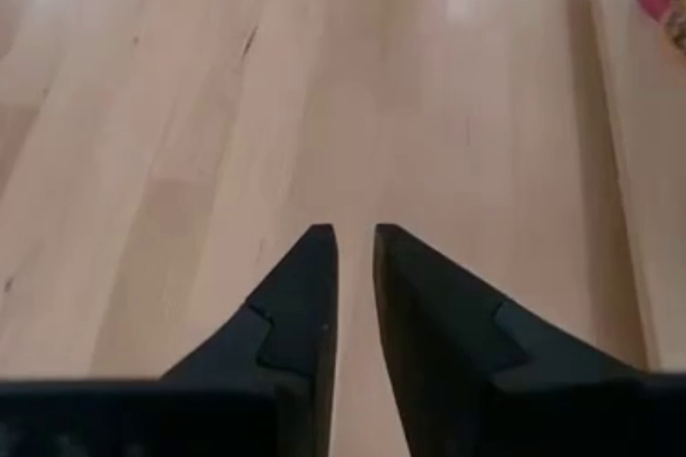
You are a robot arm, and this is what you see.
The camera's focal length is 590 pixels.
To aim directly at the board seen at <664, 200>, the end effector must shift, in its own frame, down.
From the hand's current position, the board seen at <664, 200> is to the right.
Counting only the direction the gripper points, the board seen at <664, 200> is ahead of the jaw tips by 20.3 cm.
